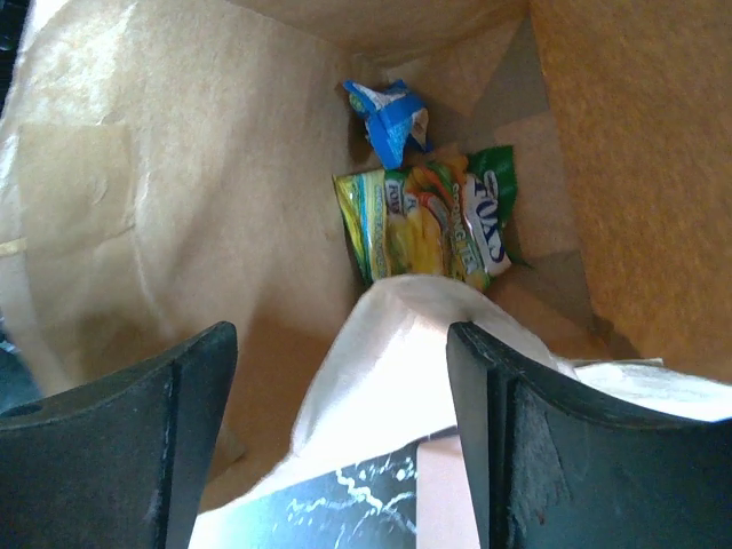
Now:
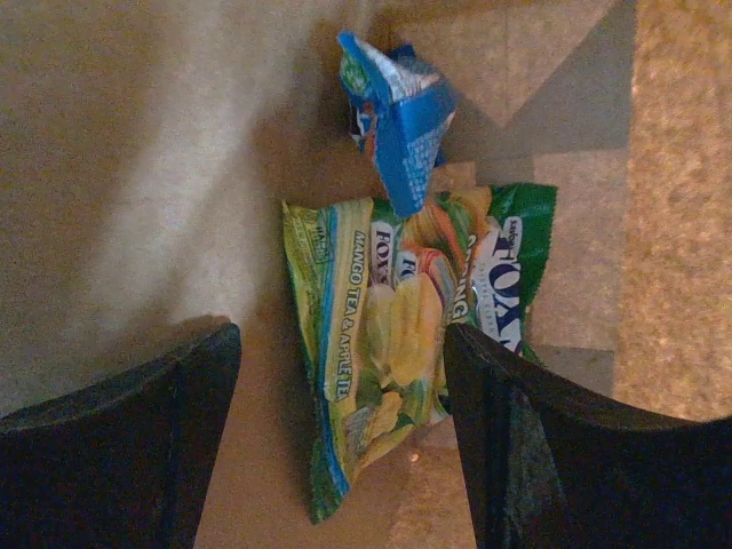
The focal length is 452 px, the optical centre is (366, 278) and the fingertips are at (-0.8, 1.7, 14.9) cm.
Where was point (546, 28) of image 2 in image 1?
[481, 49]
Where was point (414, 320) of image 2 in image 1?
[421, 234]
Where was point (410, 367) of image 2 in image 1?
[424, 263]
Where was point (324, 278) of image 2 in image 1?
[360, 213]
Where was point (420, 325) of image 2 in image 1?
[426, 237]
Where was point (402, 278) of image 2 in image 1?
[409, 210]
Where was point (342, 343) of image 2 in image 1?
[377, 248]
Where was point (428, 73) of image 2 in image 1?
[396, 93]
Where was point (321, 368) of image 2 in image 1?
[368, 263]
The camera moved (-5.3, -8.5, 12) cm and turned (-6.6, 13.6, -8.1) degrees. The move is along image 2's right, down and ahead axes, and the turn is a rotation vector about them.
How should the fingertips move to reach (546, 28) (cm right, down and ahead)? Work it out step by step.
Match in image 1: (481, 49)
Lens distortion: small
Corrected for the turn = (481, 49) rotated by (6.6, -13.6, 8.1) degrees = (411, 2)
Shift in x = 411 - 546 = -135 px
Pixels from centre = 411 - 366 = 45 px
Depth = (focal length * move right - pixels from centre * move ahead) / shift = (452 * (-5.3) - 45 * 12) / (-135) = (-2395.6 - 540) / (-135) = -2935.6 / (-135) = 21.7 cm
Right of the camera: about 8.8 cm
Down from the camera: about -12.2 cm
From the fingertips = (right, down, depth) - fingertips = (8.8, -12.2, 21.7) - (-0.8, 1.7, 14.9) = (9.6, -13.9, 6.8) cm
Between the fingers? no
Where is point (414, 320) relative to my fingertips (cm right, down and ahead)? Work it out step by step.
Match in image 1: (421, 234)
Lens distortion: small
Corrected for the turn = (421, 234) rotated by (6.6, -13.6, 8.1) degrees = (323, 181)
Shift in y = 181 - 320 = -139 px
Pixels from centre = 181 - 278 = -97 px
Depth = (focal length * move down - pixels from centre * move ahead) / shift = (452 * (-8.5) - (-97) * 12) / (-139) = (-3842 - (-1164)) / (-139) = -2678 / (-139) = 19.3 cm
Right of the camera = (x - centre x) * depth / focal length = (414 - 366) * 19.3 / 452 = 2.0 cm
Down from the camera = (y - centre y) * depth / focal length = (320 - 278) * 19.3 / 452 = 1.8 cm
From the fingertips = (right, down, depth) - fingertips = (2.0, 1.8, 19.3) - (-0.8, 1.7, 14.9) = (2.8, 0.1, 4.4) cm
Between the fingers? no
